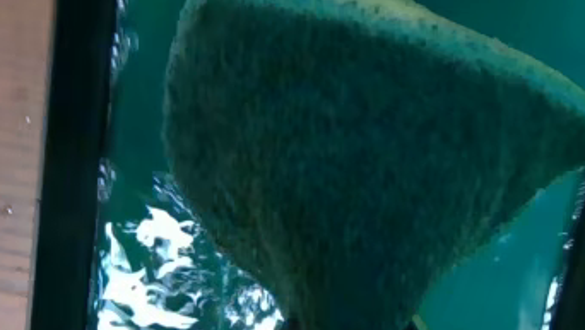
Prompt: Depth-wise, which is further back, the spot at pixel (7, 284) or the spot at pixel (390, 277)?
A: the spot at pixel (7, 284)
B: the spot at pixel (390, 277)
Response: A: the spot at pixel (7, 284)

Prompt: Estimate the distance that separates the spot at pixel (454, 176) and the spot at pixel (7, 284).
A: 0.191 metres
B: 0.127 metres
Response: A: 0.191 metres

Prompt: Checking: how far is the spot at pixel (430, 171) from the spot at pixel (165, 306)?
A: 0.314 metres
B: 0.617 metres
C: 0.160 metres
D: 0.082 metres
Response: C: 0.160 metres

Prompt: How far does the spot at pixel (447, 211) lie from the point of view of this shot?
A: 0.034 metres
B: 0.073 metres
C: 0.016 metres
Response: B: 0.073 metres

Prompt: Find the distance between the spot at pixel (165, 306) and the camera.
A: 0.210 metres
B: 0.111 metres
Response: A: 0.210 metres

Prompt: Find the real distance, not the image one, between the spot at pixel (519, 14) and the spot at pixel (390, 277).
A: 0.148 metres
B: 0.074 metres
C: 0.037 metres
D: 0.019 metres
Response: A: 0.148 metres

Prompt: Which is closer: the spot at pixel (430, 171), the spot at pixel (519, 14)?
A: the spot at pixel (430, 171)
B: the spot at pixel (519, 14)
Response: A: the spot at pixel (430, 171)

